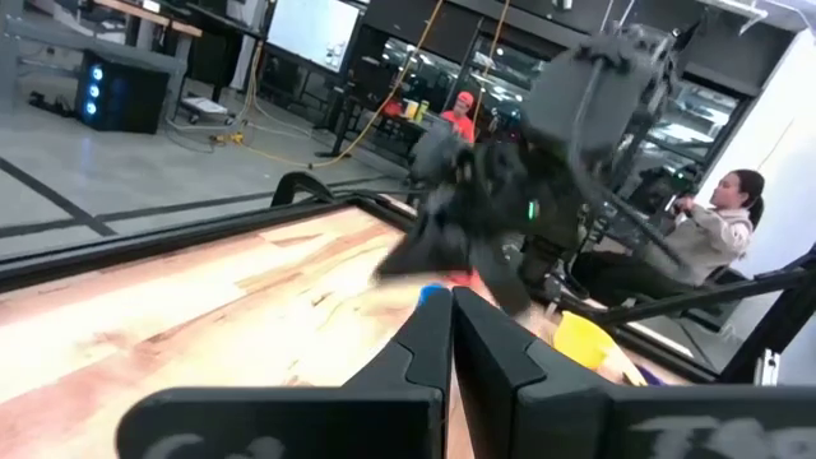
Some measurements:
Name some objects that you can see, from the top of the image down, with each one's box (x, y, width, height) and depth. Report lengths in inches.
1. black computer tower: [75, 51, 95, 83]; 112.8 in
2. red object: [382, 98, 20, 19]; 159.0 in
3. yellow cup: [553, 311, 64, 60]; 22.4 in

